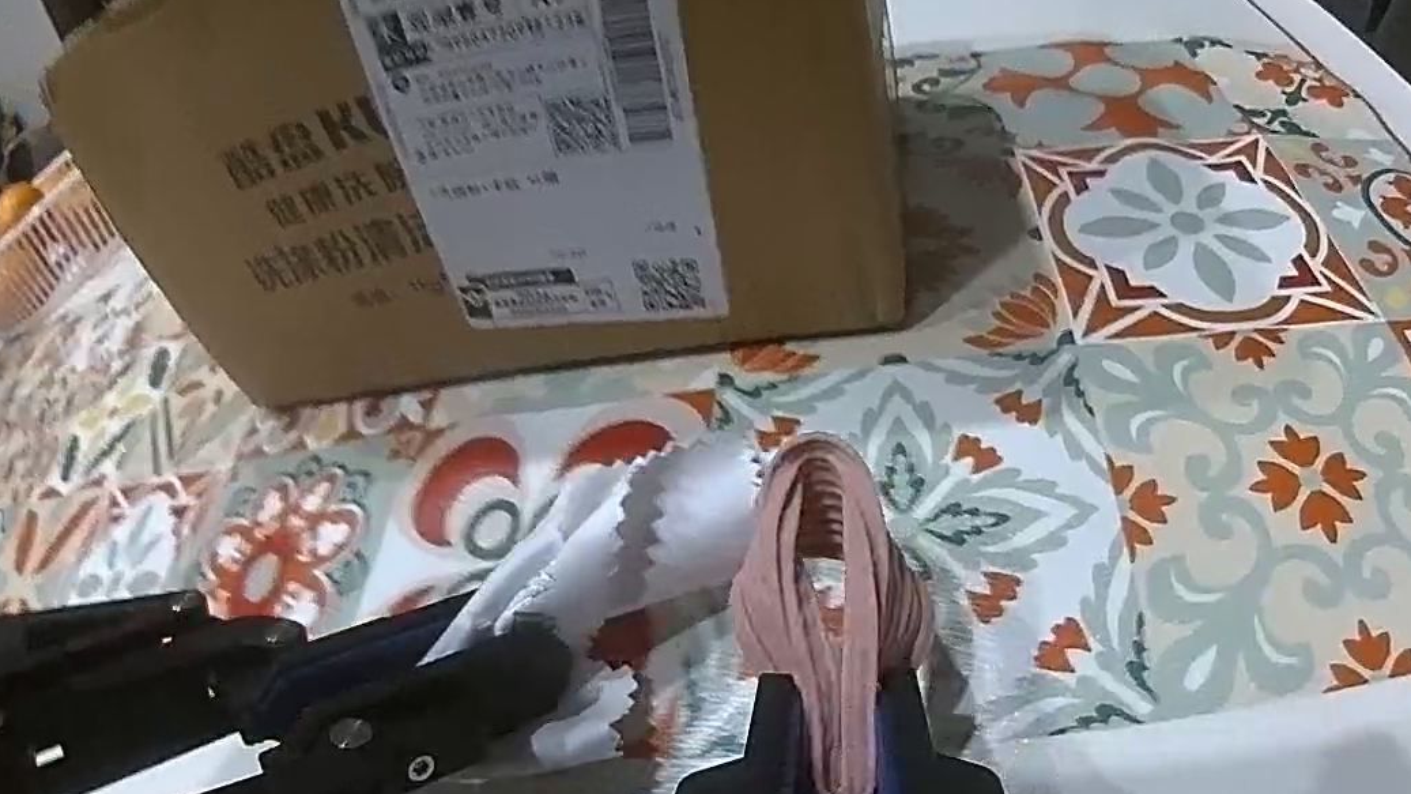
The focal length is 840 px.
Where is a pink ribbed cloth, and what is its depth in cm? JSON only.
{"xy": [815, 499], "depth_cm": 13.1}
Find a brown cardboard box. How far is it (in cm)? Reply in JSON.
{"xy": [218, 117], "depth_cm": 15.4}
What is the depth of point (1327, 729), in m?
0.13
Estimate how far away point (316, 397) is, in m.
0.24
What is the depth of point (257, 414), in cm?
25.3
